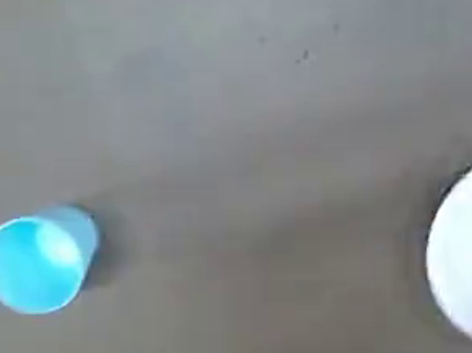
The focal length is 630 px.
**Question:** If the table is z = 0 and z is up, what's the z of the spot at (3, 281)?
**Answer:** Its height is 3.0 inches.

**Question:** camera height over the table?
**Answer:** The camera is at 20.9 inches.

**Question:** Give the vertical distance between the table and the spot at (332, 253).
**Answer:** It's 0.0 inches up.

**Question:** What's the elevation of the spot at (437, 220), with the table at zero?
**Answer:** Its height is 0.6 inches.

